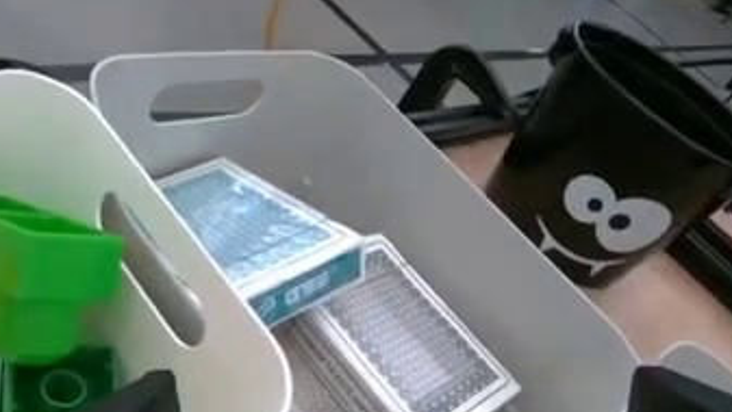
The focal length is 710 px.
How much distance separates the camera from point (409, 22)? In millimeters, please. 3069 mm
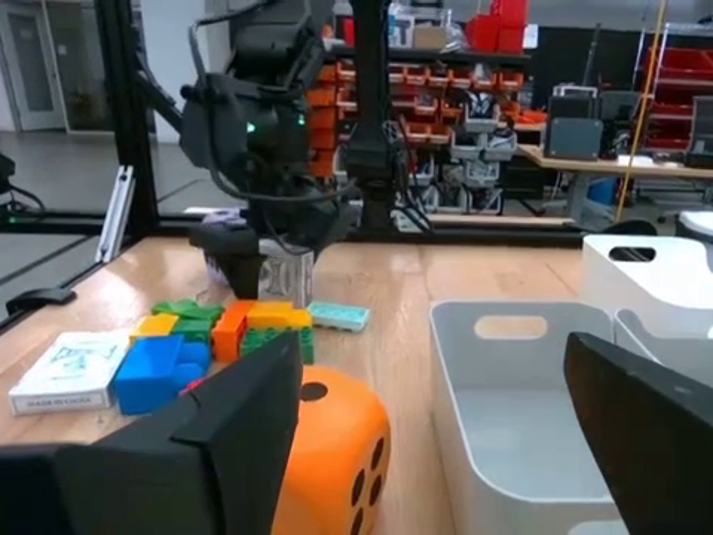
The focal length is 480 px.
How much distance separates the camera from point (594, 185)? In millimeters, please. 2994 mm
